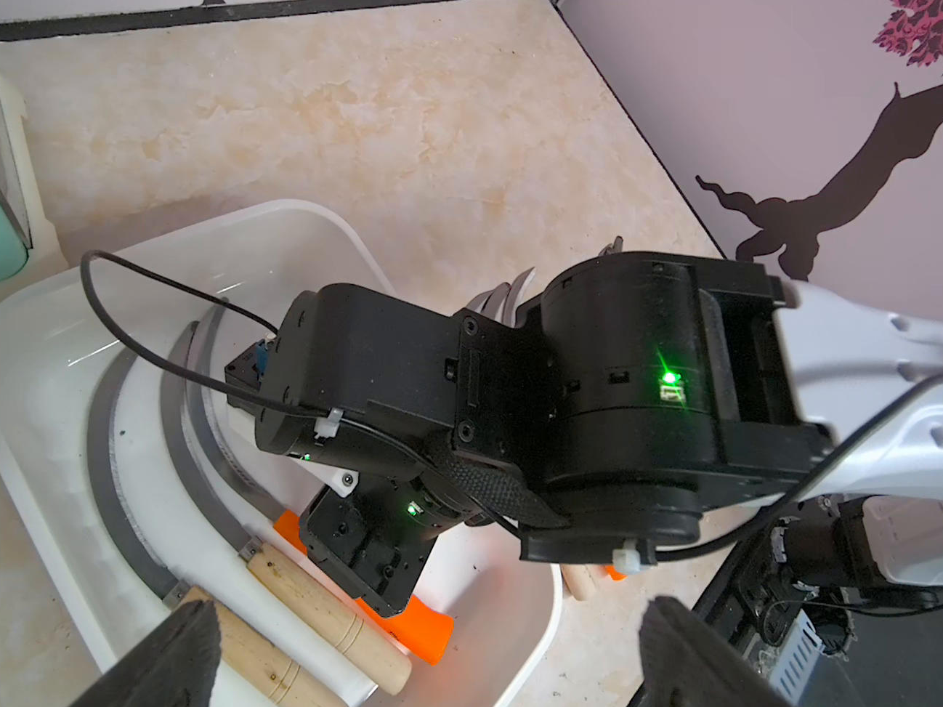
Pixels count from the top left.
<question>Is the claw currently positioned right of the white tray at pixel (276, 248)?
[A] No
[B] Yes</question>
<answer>B</answer>
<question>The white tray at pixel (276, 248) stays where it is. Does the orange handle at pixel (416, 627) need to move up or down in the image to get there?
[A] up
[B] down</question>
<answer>A</answer>
